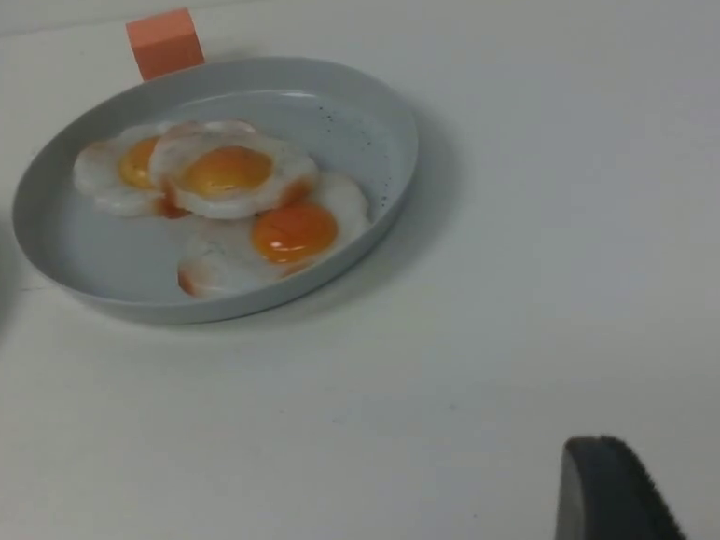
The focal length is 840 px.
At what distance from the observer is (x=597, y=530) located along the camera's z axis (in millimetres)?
90

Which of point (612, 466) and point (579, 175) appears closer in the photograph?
point (612, 466)

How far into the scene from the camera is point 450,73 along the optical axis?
1.520 ft

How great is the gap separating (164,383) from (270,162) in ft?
0.40

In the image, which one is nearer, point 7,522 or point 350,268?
point 7,522

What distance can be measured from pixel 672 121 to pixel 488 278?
0.443 feet

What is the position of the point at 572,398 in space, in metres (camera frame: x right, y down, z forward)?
(0.074, 0.045, 0.294)

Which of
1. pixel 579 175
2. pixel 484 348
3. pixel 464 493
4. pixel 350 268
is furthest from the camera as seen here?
pixel 579 175

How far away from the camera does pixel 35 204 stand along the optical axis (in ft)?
1.30

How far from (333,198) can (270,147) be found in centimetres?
4.8

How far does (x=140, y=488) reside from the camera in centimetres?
28.9

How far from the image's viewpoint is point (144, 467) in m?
0.29

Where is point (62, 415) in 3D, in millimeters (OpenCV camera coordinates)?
(-113, 55, 318)

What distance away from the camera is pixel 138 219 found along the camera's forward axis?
1.292 feet

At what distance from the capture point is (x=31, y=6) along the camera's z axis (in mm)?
568

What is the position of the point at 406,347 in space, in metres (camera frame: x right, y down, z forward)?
(0.018, 0.030, 0.321)

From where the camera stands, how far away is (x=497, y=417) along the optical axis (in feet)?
0.96

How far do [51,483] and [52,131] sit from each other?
9.53 inches

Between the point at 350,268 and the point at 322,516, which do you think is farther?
the point at 350,268

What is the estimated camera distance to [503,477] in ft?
0.90

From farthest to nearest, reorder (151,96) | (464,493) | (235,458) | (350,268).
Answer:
1. (151,96)
2. (350,268)
3. (235,458)
4. (464,493)

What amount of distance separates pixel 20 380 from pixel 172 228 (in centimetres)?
9.5

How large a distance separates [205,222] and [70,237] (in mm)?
66
